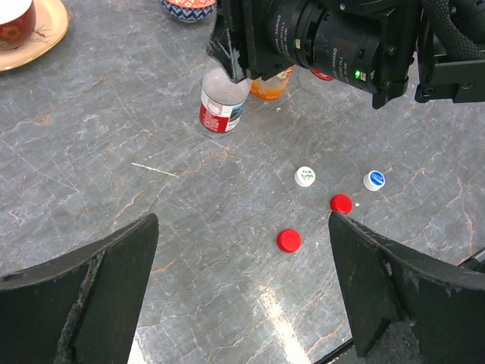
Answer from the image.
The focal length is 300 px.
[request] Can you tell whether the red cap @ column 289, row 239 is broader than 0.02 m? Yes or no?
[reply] Yes
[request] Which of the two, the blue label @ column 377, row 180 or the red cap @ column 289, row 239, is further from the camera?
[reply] The blue label
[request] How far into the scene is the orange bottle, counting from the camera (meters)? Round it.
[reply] 0.48 m
